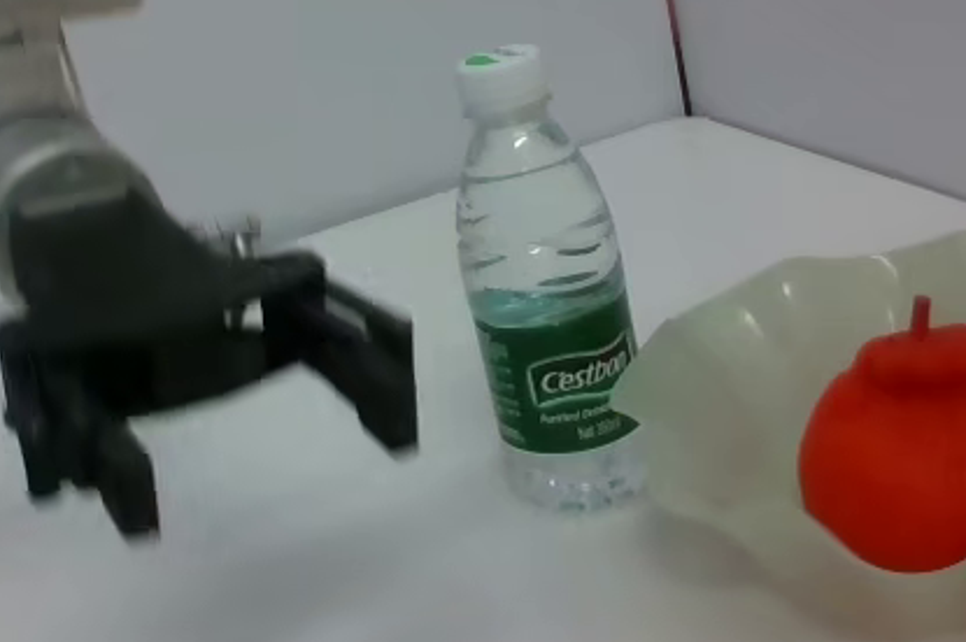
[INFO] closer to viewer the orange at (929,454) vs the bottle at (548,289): the orange
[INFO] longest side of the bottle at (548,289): 18.5 cm
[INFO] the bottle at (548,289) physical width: 6.0 cm
